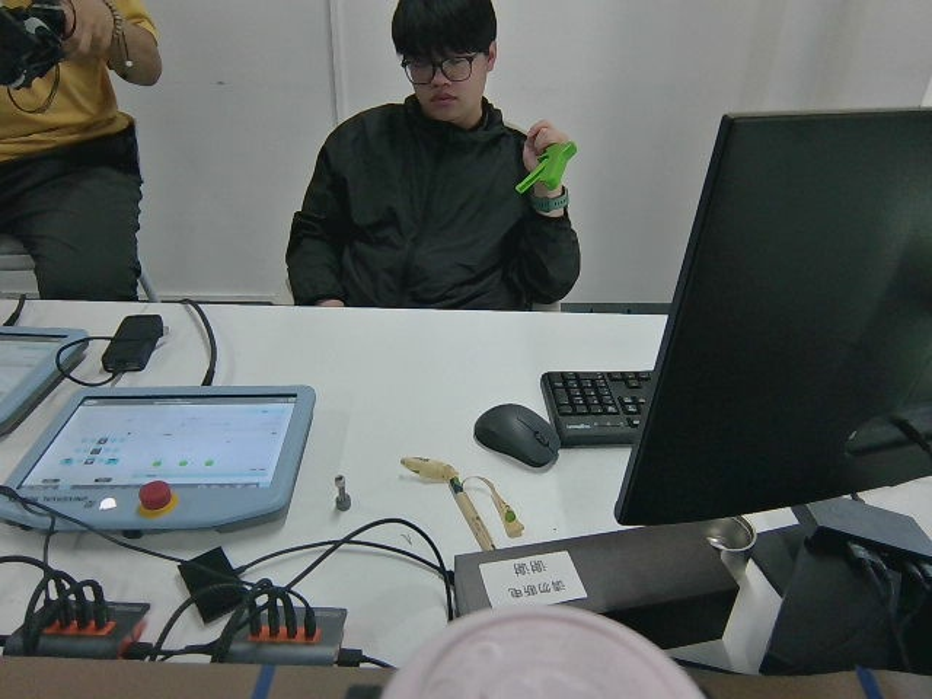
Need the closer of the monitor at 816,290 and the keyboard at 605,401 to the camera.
monitor
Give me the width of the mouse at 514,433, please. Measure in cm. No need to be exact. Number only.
6
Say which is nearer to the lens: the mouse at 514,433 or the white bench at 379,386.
mouse
